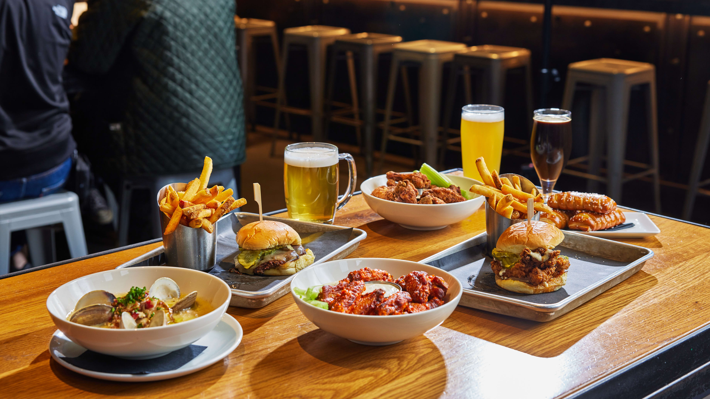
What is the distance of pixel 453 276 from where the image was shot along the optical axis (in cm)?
90

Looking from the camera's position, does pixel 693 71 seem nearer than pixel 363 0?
Yes

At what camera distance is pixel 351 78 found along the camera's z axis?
17.9 ft

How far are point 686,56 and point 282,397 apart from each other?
3.81 m

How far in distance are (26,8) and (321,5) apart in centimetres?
387

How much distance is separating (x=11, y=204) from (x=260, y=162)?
342 centimetres

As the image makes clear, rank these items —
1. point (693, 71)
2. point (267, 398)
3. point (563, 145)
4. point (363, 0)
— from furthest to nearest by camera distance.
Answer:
point (363, 0) > point (693, 71) > point (563, 145) > point (267, 398)

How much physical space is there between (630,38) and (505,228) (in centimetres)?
324

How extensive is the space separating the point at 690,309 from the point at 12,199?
7.41ft

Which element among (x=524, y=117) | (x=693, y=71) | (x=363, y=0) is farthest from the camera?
(x=363, y=0)

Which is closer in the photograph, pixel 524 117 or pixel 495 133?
pixel 495 133

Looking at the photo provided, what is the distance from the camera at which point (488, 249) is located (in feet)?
4.09

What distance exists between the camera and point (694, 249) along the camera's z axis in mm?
1295

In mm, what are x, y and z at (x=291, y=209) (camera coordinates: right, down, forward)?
(-150, 23, 1448)

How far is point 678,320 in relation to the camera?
3.23ft

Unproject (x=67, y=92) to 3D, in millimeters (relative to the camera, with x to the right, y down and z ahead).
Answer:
(-1286, -478, 2730)

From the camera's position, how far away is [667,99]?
3836mm

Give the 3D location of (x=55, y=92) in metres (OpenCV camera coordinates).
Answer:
(-1.19, -0.43, 2.42)

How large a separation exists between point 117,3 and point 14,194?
2.93 feet

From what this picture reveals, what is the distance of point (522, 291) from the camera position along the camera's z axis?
3.38 feet

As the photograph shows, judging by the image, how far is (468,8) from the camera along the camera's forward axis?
4.67 meters

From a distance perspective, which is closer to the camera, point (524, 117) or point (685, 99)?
point (685, 99)

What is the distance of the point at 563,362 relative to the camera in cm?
86
